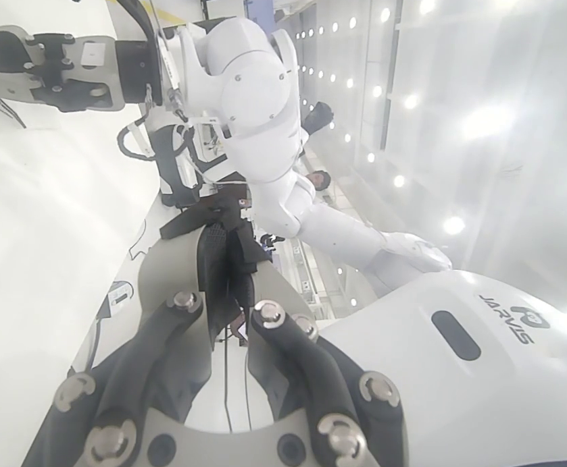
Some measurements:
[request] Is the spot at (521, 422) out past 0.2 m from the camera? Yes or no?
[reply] Yes
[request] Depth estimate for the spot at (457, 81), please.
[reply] Approx. 4.60 m
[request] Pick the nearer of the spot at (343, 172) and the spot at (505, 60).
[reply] The spot at (505, 60)
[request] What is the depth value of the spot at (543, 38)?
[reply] Approx. 3.76 m
